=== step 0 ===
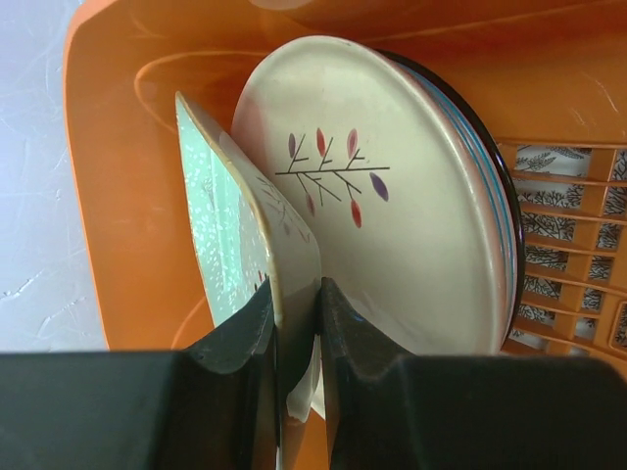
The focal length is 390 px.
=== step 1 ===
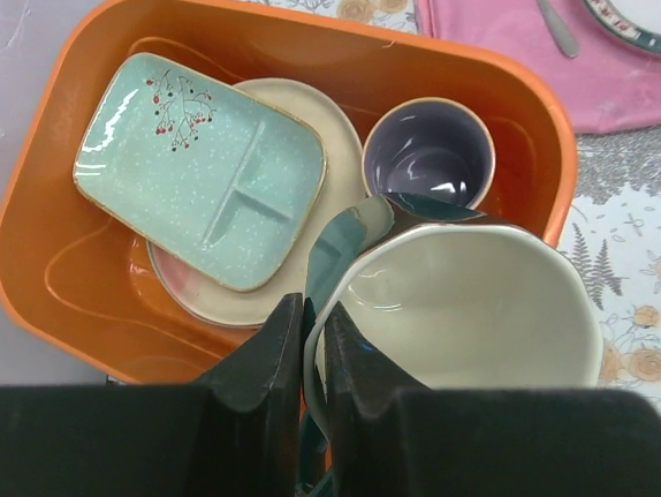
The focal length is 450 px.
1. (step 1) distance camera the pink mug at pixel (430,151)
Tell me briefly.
About 0.364 m.
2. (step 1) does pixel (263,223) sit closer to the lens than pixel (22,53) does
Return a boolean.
true
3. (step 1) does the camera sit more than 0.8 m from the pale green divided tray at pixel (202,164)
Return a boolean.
false
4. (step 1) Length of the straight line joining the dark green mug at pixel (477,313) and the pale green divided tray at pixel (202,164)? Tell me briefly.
Best guess: 0.273 m.
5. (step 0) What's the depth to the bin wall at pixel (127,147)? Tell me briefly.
It's about 0.266 m away.
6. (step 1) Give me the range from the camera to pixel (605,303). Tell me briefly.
That's 0.389 m.
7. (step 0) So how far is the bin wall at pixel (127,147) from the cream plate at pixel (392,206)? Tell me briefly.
approx 0.201 m
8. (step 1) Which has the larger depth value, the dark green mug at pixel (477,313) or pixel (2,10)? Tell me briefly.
Farther: pixel (2,10)
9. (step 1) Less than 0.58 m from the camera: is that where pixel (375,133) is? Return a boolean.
true
